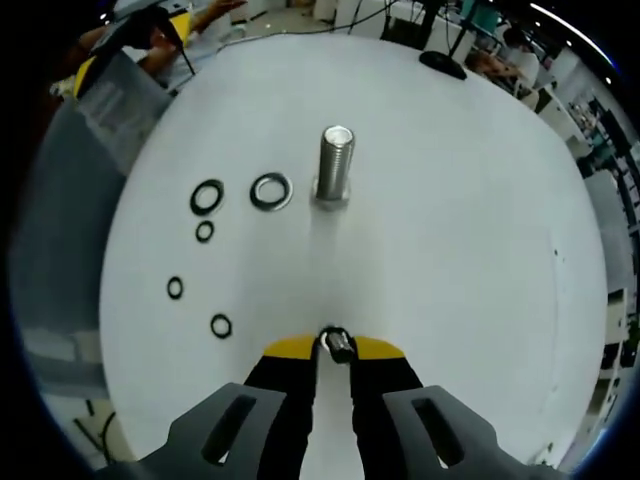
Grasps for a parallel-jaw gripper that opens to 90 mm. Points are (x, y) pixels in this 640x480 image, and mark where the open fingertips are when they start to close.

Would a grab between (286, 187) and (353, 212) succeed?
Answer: No

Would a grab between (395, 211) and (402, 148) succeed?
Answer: No

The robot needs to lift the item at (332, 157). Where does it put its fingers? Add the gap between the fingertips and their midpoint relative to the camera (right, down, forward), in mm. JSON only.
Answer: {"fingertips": [[301, 161], [365, 180]], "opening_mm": 43, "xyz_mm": [4, -47, 129]}

